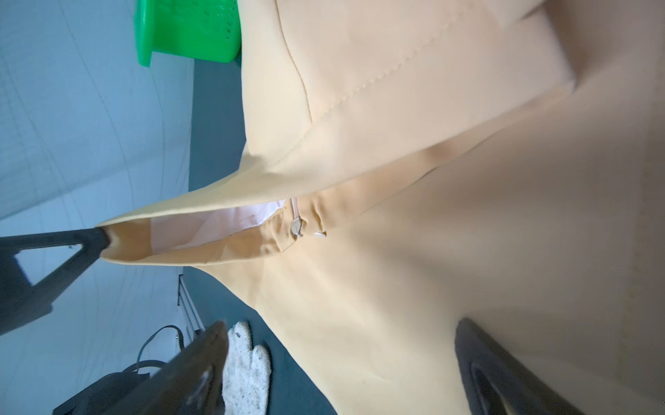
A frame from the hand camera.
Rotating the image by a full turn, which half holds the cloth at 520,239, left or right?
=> Right
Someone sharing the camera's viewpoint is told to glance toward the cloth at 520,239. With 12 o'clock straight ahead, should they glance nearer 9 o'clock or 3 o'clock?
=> 3 o'clock
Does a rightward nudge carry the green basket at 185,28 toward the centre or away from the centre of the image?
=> Toward the centre
